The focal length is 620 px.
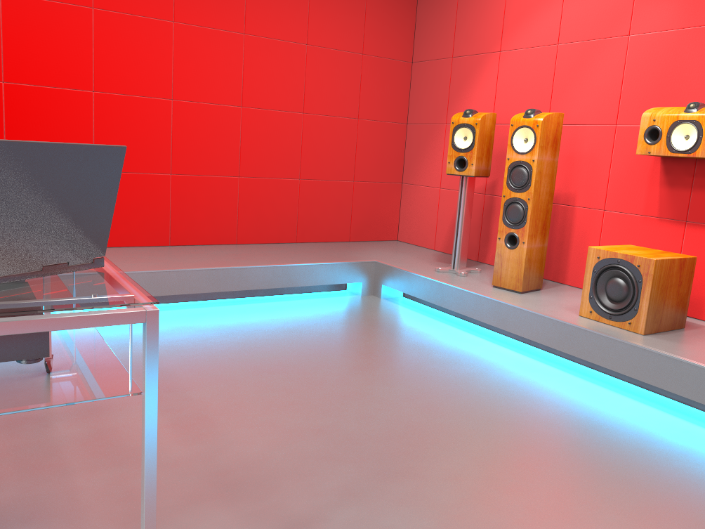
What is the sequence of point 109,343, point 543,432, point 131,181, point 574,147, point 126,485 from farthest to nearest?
point 131,181, point 574,147, point 109,343, point 543,432, point 126,485

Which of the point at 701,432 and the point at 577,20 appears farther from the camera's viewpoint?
the point at 577,20

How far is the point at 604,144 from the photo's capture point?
3.71 m

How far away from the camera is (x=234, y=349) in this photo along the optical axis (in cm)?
306

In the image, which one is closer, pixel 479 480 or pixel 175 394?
pixel 479 480

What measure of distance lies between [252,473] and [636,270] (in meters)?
2.00

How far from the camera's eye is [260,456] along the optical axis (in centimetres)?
203

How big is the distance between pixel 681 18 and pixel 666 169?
2.59 ft

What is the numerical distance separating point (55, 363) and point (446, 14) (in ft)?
14.0

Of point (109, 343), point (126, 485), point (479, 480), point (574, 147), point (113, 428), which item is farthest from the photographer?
point (574, 147)

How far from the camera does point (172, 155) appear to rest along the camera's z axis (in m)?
4.27

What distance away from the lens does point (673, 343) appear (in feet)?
9.14

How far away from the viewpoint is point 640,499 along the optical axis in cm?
193

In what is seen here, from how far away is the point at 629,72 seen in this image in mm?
3556

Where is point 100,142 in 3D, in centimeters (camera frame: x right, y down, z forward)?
(-162, -79, 400)

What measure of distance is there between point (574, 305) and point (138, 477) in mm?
2446

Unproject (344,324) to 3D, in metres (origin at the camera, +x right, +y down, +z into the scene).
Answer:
(-0.05, 0.35, 3.64)

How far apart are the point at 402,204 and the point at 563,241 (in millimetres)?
1707

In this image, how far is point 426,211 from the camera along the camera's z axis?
16.8 ft

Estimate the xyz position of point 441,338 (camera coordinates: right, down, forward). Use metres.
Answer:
(0.50, 0.42, 3.48)

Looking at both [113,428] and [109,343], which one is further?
[109,343]

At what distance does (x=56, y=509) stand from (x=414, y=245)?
12.8ft

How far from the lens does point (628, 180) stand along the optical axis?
141 inches
